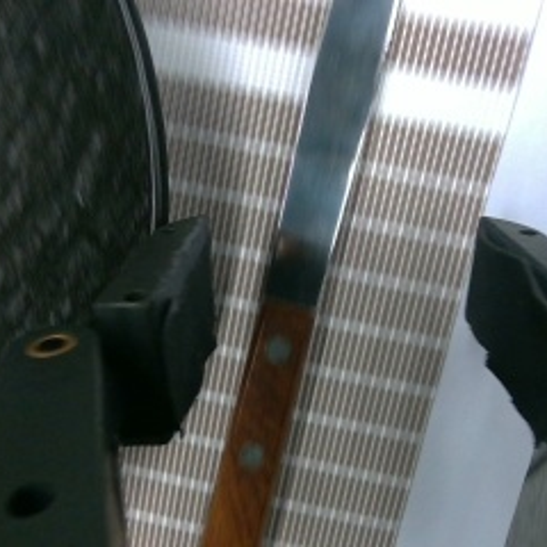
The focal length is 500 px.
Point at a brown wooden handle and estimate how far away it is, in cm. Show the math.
Pixel: (249, 472)
Endpoints: (233, 421), (288, 434)
Span in the image = √((288 - 233)² + (434 - 421)²) = 57 px
Actual span ≈ 1.5 cm
Depth = focal length · actual span / span in the image = 500 · 1.5 / 57 = 13.2 cm
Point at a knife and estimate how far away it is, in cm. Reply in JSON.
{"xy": [343, 90], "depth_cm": 11.2}
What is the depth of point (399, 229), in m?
0.119
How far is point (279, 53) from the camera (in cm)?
11.4
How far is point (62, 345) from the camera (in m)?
0.071
